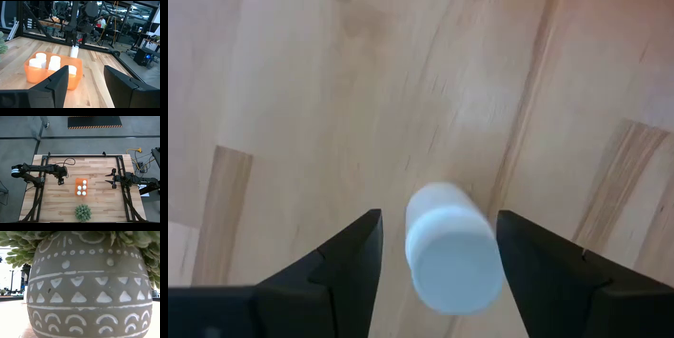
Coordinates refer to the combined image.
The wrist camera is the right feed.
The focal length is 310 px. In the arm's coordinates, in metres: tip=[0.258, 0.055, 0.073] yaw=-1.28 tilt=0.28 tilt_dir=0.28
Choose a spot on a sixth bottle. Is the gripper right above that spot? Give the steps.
Sixth bottle: pixel (453, 248)
Going straight down, the gripper lands at: (439, 218)
Error right in the image: about 0.004 m
Error up in the image: about -0.010 m
Image right, in the arm's axes = (cos(yaw), sin(yaw)) = (cos(-1.28), sin(-1.28)) = (0.287, -0.958)
Image up, in the arm's axes = (-sin(yaw), cos(yaw)) = (0.958, 0.287)
Move = error right * image right + error up * image up = 0.004 * (0.287, -0.958) + (-0.010) * (0.958, 0.287) = (-0.008, -0.007) m
Goal = tip + move = (0.258, 0.055) + (-0.008, -0.007) = (0.250, 0.048) m
Length of the move = sqrt((-0.008)^2 + (-0.007)^2) = 0.011 m
Lined up (within 0.02 m)? 0.011 < 0.02, so yes
